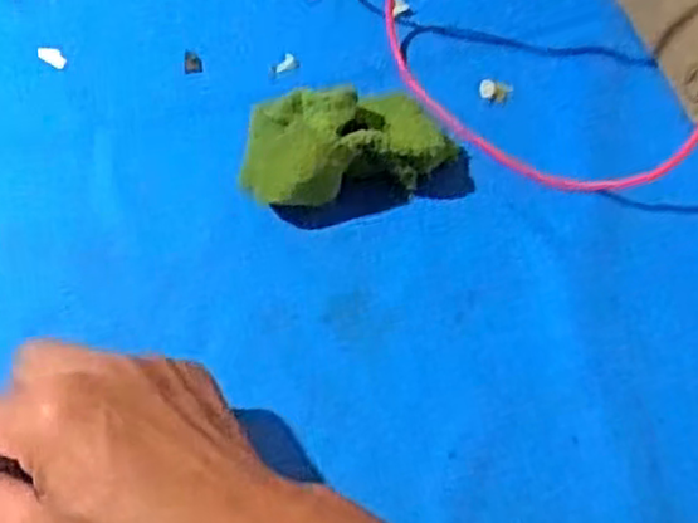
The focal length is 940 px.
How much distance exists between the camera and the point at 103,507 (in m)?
0.303

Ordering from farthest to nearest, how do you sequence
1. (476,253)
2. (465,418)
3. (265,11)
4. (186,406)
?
(265,11)
(476,253)
(465,418)
(186,406)

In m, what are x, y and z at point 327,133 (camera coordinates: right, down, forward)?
(-0.010, -0.060, 0.443)

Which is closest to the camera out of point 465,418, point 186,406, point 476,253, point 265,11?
point 186,406

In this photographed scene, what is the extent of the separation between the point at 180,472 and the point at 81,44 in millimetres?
281

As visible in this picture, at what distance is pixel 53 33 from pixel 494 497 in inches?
12.96

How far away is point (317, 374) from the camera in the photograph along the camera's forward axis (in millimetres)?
418

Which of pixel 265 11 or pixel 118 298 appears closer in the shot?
pixel 118 298

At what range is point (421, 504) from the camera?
0.392 metres

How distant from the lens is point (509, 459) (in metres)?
0.407

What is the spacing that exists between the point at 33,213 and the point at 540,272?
9.74 inches

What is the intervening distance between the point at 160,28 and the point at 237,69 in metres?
0.053

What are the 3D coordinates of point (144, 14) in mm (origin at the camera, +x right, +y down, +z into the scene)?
(-115, -139, 517)

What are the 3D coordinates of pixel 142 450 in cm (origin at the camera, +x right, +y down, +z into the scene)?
(-6.8, 6.2, 31.0)

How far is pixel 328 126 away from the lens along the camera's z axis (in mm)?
443

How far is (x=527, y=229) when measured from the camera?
1.549ft

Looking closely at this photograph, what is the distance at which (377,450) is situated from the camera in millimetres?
402

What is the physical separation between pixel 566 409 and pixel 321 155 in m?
0.159

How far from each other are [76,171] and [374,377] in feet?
0.596

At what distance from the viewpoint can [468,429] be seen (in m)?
0.413

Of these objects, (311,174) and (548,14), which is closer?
(311,174)

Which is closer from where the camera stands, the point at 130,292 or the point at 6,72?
the point at 130,292

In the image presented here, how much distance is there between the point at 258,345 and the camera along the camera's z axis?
16.69 inches
